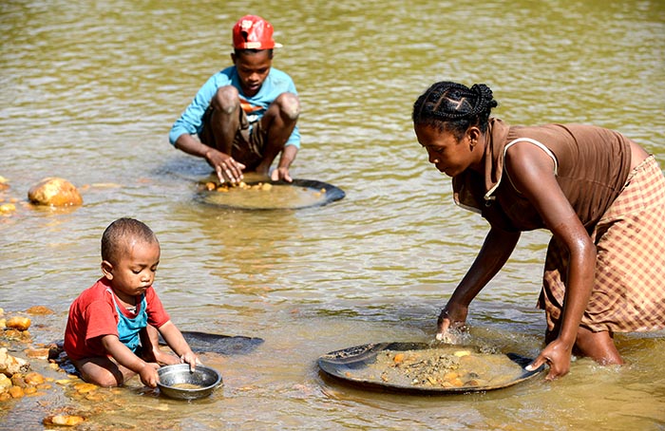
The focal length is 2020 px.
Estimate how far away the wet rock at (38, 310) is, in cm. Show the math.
Endpoints: (26, 310), (53, 311)
True span ≈ 12.9 cm
Span in pixels = sqrt((53 - 26)^2 + (311 - 310)^2) = 27 px
Distance from the camera = focal length * true span / span in pixels = 2020 * 12.9 / 27 = 965.1 cm
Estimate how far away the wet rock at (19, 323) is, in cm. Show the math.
Endpoints: (6, 321), (30, 325)
True span ≈ 11.2 cm
Span in pixels = sqrt((30 - 6)^2 + (325 - 321)^2) = 24 px
Distance from the camera = focal length * true span / span in pixels = 2020 * 11.2 / 24 = 942.7 cm
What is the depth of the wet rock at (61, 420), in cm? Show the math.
Endpoints: (42, 420), (84, 420)
True span ≈ 15.0 cm
Span in pixels = 84 - 42 = 42 px
Distance from the camera = focal length * true span / span in pixels = 2020 * 15.0 / 42 = 721.4 cm
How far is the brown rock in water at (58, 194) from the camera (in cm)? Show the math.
Endpoints: (27, 196), (82, 197)
True span ≈ 36.2 cm
Span in pixels = sqrt((82 - 27)^2 + (197 - 196)^2) = 55 px
Distance from the camera = focal length * true span / span in pixels = 2020 * 36.2 / 55 = 1329.5 cm
